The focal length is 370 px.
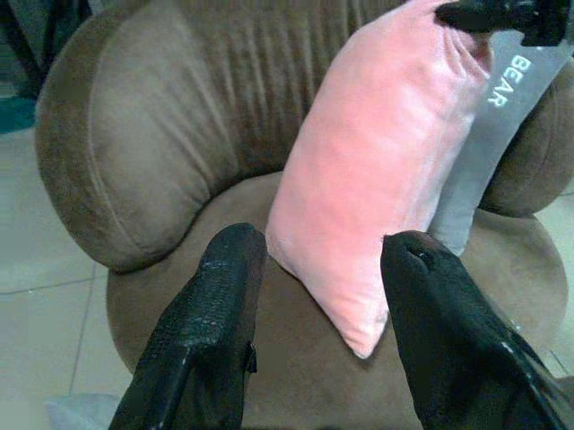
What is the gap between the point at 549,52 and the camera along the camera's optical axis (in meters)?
0.485

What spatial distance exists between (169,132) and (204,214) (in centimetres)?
17.4

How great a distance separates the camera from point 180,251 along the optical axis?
626 millimetres

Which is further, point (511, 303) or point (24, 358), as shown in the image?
point (24, 358)

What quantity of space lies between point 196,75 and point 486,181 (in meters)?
0.501

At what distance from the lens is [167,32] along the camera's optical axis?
1.938 feet

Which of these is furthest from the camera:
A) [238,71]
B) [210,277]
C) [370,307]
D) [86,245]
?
[238,71]

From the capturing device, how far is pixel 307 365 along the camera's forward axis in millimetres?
484

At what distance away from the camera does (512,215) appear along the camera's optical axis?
698 millimetres

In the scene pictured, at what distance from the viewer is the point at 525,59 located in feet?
1.598

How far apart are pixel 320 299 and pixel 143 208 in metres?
0.296

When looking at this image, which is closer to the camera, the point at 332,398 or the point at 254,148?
the point at 332,398

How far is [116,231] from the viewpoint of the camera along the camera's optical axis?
525 mm

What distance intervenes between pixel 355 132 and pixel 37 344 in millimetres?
973

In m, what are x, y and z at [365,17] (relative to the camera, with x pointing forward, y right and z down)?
(0.671, 0.135, -0.363)

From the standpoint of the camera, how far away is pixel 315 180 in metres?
0.471

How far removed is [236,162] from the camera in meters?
0.734

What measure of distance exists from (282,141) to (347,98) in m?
0.312

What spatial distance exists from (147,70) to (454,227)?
1.759 ft

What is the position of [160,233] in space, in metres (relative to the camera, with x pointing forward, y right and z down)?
(0.586, -0.211, 0.031)

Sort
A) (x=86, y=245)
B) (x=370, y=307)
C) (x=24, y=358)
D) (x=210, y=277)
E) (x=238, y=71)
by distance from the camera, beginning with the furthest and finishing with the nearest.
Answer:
1. (x=24, y=358)
2. (x=238, y=71)
3. (x=86, y=245)
4. (x=370, y=307)
5. (x=210, y=277)

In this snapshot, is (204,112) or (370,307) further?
(204,112)

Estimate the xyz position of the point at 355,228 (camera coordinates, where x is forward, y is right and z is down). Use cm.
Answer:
(43.2, 7.5, 1.8)
